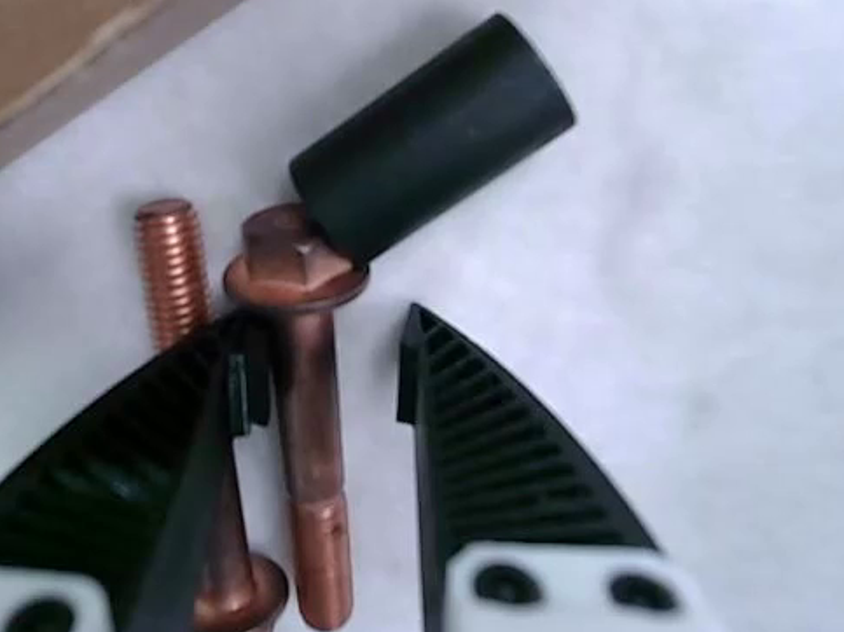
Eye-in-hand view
**Question:** Length of the black sleeve (longest side)?
**Answer:** Maybe 3.7 cm.

**Question:** I need the width of the black sleeve.
**Answer:** Around 1.8 cm across.

